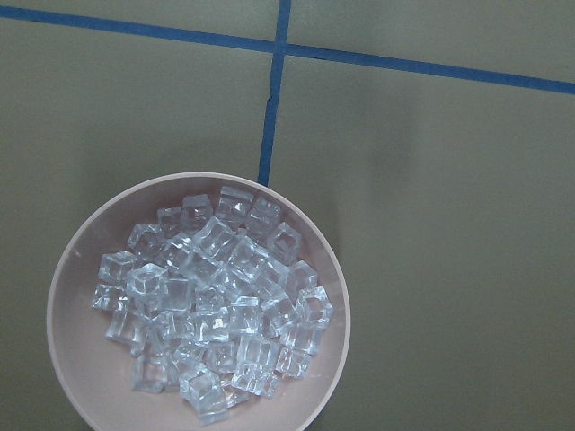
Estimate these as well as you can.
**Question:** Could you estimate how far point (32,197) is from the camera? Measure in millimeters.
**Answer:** Point (32,197) sits about 365 millimeters away.

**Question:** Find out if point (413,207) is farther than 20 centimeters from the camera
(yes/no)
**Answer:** Yes

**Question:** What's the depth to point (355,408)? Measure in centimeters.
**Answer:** 37.8 centimeters, roughly.

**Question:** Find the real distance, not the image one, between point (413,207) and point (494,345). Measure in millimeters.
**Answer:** Roughly 148 millimeters.

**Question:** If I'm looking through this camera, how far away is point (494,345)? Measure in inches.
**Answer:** 15.0 inches from the camera.

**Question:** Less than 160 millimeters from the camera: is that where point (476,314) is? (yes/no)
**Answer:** No

